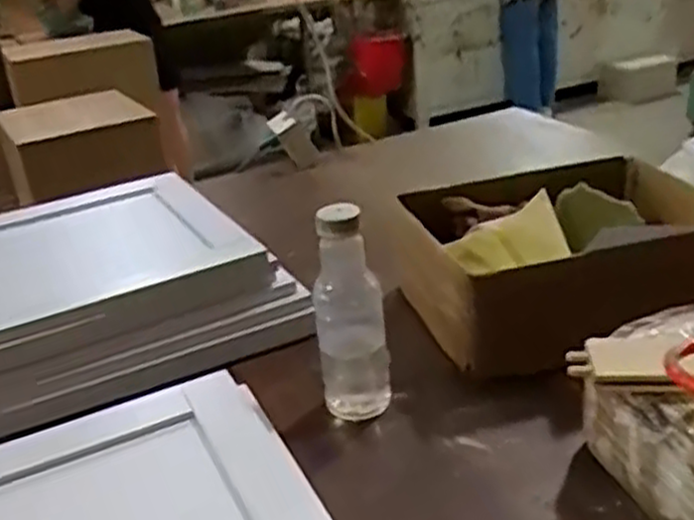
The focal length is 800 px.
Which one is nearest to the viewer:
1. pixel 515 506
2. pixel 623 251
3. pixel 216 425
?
pixel 515 506

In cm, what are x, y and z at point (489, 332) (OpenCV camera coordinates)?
(13.6, 6.9, 75.9)

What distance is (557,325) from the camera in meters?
0.776

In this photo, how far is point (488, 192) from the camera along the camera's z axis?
90.8 centimetres

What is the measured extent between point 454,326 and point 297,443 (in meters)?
0.187

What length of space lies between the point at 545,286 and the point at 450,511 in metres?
0.246

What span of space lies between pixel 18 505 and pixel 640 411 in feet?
1.539

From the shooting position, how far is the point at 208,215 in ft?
3.712

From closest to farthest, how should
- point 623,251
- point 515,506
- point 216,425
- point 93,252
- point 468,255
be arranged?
point 515,506 → point 216,425 → point 623,251 → point 468,255 → point 93,252

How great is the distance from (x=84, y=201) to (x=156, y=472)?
0.524 m

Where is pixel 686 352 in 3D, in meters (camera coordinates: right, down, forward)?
(0.232, 0.064, 0.546)

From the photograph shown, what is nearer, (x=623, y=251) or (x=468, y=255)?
(x=623, y=251)

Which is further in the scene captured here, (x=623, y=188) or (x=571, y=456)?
(x=623, y=188)

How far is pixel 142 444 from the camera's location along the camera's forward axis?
0.637 metres

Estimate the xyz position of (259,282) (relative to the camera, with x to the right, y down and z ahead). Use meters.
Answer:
(-0.094, 0.024, 0.859)

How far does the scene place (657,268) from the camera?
769 mm

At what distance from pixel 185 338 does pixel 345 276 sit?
0.225 m

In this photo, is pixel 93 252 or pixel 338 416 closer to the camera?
pixel 338 416

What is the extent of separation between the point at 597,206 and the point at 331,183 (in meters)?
0.614

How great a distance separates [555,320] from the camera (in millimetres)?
772

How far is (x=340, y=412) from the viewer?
75.6 centimetres

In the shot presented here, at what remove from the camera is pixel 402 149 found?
58.34 inches

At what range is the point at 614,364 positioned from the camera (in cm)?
63.5
